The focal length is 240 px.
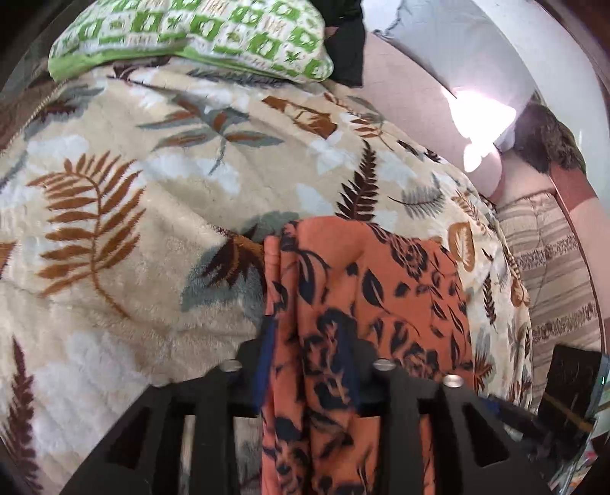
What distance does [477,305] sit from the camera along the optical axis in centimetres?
34.3

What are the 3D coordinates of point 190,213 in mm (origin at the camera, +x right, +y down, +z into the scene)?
(-86, -37, 159)

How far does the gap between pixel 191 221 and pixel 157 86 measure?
0.23 meters

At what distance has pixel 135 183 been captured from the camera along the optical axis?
0.15 meters

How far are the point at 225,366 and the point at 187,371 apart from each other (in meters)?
0.07

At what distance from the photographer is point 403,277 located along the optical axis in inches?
7.61

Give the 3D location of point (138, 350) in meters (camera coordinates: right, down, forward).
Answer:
(-0.098, 0.052, 0.106)

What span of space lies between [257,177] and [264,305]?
0.413 ft

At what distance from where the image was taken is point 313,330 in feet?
0.41

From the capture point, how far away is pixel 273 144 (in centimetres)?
25.3

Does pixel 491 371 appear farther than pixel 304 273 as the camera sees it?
Yes

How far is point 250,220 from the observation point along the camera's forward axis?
195mm

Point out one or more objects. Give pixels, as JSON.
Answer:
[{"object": "striped cover", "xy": [549, 265]}, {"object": "black garment", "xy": [347, 41]}]

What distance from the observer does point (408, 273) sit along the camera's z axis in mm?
202

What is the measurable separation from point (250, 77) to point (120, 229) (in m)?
0.33

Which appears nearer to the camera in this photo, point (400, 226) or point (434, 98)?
point (400, 226)

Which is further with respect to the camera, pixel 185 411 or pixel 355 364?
pixel 355 364

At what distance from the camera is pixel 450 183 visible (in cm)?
49.2
